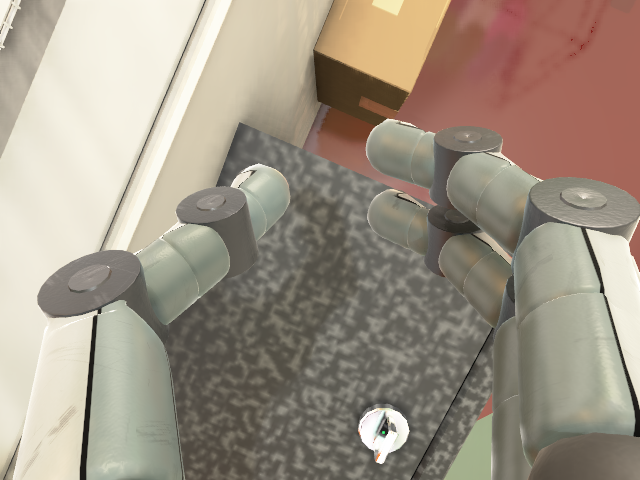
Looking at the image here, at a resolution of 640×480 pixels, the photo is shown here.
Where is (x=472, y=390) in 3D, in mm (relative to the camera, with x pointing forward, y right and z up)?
(271, 102, -100)

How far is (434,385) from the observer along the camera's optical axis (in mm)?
274

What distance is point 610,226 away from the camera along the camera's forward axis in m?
0.07

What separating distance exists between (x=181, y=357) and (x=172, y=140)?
0.17 metres

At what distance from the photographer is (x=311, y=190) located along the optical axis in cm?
25.7

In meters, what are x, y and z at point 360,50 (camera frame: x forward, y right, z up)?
(0.378, 0.038, 0.176)

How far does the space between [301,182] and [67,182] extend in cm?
12.9

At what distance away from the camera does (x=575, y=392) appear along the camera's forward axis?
45 mm

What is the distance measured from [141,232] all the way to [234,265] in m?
0.09

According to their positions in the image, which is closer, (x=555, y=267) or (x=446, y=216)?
(x=555, y=267)

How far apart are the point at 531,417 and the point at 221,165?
9.18 inches

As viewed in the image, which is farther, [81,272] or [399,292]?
[399,292]

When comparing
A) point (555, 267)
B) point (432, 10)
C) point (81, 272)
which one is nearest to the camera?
point (555, 267)

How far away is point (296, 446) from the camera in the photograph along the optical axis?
28.8 cm

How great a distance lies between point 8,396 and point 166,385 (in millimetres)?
147

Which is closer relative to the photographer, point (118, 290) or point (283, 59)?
point (118, 290)

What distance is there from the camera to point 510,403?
70 millimetres

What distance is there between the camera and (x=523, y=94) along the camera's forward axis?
63.4cm

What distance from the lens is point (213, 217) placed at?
0.327ft

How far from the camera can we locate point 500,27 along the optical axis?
2.075 ft

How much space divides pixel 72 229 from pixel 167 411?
131 millimetres

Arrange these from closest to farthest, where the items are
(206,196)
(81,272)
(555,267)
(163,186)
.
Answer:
(555,267) → (81,272) → (206,196) → (163,186)

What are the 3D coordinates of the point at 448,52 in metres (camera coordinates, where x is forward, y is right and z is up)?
(0.633, 0.200, 0.292)
